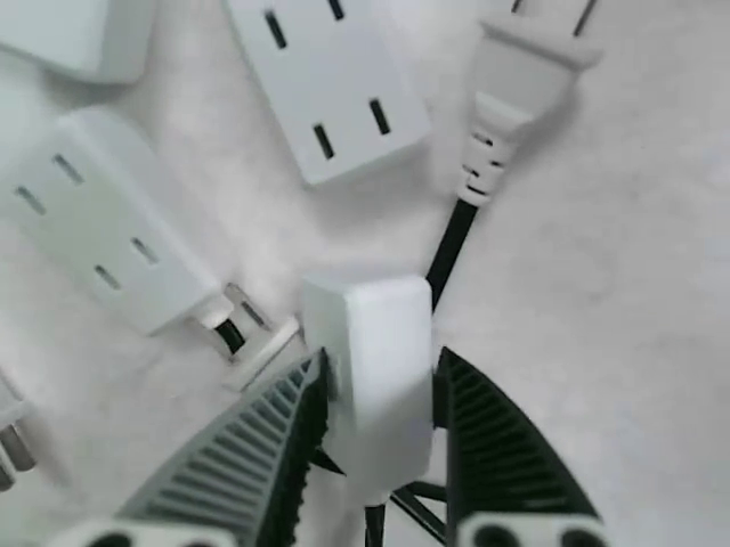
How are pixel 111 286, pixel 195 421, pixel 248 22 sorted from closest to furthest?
1. pixel 248 22
2. pixel 111 286
3. pixel 195 421

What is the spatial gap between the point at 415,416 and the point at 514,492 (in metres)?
0.039

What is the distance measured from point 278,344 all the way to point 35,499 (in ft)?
0.318

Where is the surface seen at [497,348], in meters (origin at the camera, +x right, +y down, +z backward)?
(0.037, 0.021, -0.132)

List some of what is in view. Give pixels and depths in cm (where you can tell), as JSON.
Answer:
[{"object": "table", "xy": [617, 284], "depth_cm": 12.4}, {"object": "black cord", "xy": [449, 245]}]

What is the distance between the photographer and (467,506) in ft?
0.273

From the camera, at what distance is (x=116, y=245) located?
11.6 cm

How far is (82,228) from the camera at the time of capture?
115mm

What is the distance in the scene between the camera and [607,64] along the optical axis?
10.5 centimetres

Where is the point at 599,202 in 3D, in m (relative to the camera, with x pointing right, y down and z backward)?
(0.055, -0.014, -0.116)

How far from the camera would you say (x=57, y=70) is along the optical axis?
0.104 meters

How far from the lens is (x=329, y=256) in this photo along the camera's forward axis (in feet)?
0.417

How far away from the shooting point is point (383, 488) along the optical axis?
12.6 cm

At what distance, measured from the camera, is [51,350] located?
13.6cm

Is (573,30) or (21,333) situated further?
(21,333)

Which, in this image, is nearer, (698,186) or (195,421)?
(698,186)

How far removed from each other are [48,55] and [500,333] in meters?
0.117

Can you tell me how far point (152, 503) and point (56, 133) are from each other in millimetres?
74
